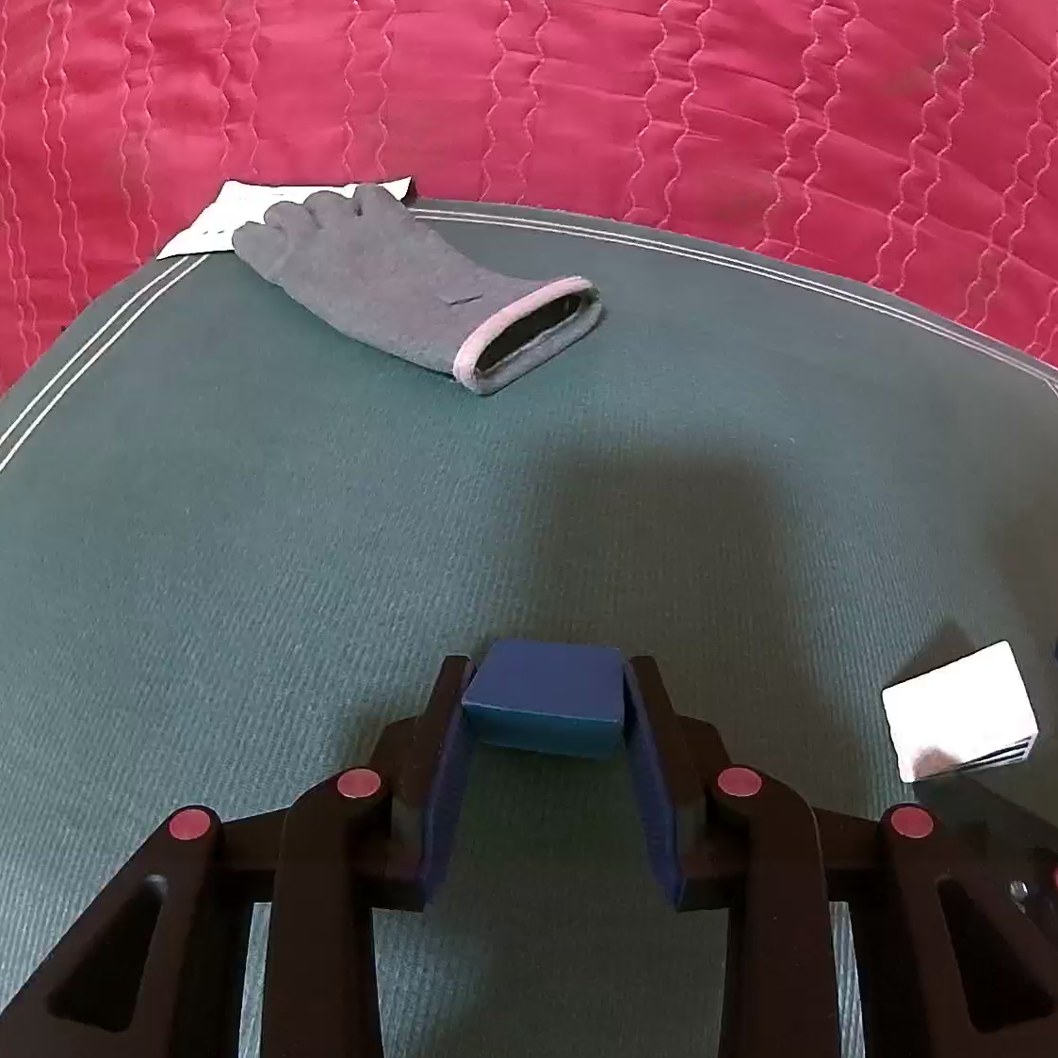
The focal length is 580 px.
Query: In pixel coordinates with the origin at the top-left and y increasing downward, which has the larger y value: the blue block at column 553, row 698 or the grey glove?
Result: the blue block
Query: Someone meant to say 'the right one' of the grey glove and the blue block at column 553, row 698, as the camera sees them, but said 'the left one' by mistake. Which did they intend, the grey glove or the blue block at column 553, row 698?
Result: the blue block
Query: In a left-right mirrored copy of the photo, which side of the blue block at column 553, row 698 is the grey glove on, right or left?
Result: right
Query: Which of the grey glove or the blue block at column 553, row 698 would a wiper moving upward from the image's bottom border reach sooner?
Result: the blue block
